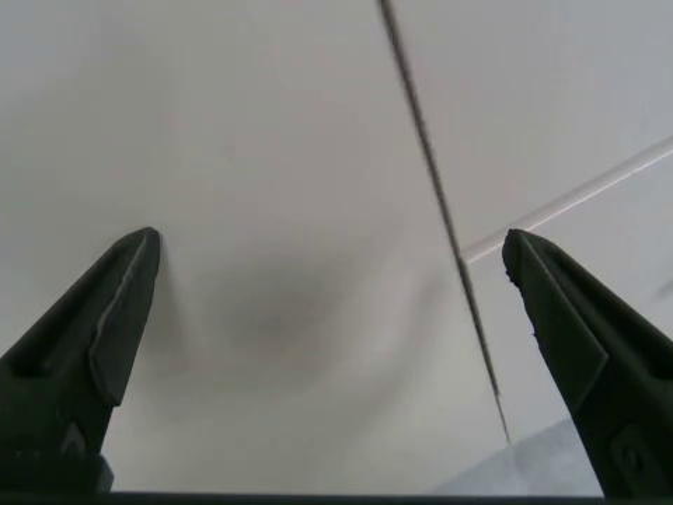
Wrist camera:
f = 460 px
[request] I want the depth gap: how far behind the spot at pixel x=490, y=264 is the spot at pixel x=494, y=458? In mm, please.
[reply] 236 mm
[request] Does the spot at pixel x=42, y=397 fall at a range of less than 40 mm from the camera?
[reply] No
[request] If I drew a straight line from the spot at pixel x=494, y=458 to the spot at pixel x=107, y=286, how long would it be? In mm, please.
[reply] 439 mm
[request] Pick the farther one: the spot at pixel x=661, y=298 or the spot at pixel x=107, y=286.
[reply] The spot at pixel x=661, y=298
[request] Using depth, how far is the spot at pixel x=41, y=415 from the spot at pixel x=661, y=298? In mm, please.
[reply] 346 mm
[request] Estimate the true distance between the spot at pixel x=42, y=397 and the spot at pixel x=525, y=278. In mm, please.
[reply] 117 mm
